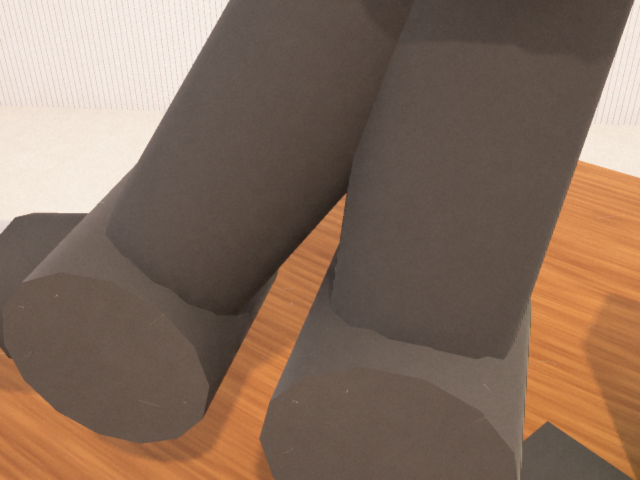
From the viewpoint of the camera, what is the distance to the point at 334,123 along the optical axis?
9.95 inches

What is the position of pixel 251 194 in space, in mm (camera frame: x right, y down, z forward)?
(-25, -17, 280)

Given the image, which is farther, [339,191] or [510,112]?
[339,191]

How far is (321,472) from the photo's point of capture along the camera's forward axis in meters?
0.31

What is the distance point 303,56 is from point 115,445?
0.36 meters

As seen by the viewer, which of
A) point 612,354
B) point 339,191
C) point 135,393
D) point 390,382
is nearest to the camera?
point 390,382

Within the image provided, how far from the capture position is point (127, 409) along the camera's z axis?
36.0 centimetres

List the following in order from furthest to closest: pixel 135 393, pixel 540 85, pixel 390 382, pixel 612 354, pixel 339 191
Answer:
pixel 612 354 → pixel 135 393 → pixel 339 191 → pixel 390 382 → pixel 540 85

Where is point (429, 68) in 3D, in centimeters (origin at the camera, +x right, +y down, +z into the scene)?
(3.2, -5.0, 22.4)

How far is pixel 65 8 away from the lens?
8.625 ft

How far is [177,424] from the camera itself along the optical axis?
356mm

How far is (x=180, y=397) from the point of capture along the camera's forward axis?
1.130 feet

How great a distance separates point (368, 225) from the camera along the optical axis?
10.49 inches

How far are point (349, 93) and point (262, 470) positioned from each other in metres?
0.32

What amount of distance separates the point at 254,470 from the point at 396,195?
0.30m

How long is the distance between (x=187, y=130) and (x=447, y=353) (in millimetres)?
126

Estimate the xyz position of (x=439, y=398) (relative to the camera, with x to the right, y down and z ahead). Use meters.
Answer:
(0.042, 0.056, 0.269)

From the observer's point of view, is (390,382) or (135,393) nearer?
(390,382)

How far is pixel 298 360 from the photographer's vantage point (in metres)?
0.30

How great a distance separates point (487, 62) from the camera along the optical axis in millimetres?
215

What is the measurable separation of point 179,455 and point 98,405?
0.15 m

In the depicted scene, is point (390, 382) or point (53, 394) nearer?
point (390, 382)

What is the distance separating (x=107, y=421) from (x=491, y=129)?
241 mm
